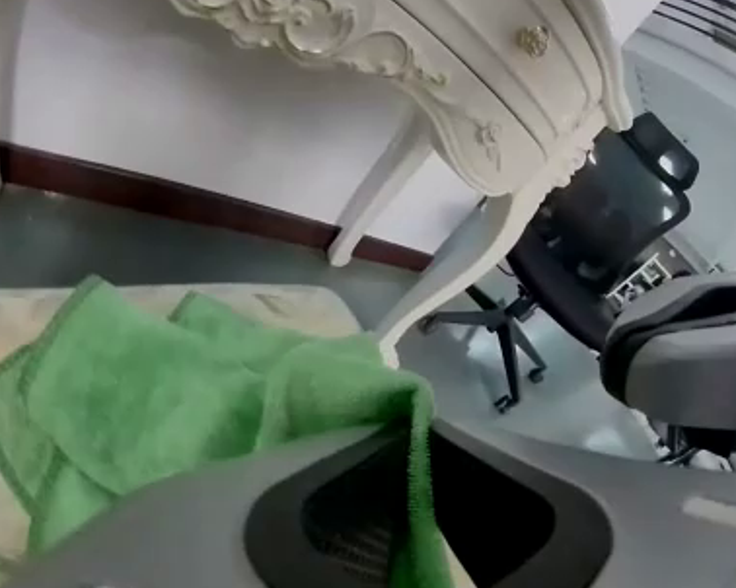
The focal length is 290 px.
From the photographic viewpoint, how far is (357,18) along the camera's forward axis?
17.8 cm

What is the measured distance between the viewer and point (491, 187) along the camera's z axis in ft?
1.149

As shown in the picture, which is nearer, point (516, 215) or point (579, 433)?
point (516, 215)

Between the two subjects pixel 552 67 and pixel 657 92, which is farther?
pixel 657 92

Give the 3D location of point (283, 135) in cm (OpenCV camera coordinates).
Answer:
(-21.3, -37.7, 65.1)

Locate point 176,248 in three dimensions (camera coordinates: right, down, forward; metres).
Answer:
(-0.466, -0.104, 0.660)

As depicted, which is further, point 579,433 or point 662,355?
point 579,433

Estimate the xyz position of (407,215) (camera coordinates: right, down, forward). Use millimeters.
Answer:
(133, -272, 977)

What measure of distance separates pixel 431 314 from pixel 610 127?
29.56 inches

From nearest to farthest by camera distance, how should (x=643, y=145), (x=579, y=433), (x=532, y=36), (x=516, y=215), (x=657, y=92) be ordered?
(x=532, y=36), (x=516, y=215), (x=643, y=145), (x=579, y=433), (x=657, y=92)

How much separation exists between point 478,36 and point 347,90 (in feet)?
1.633

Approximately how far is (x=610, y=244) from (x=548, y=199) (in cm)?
31.2

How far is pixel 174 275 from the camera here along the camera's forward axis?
624mm

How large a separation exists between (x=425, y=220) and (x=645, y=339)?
1.014 meters

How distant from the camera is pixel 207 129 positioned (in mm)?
579

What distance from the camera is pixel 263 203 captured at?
0.777 metres

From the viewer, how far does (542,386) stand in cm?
116.2

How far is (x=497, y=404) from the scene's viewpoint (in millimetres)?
916

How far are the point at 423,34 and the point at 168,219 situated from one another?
74.0cm

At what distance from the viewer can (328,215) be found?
2.894 ft

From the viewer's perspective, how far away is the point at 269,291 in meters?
0.183

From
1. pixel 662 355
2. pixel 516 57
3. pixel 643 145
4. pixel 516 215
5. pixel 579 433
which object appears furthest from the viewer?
pixel 579 433

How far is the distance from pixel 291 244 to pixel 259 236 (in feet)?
0.320
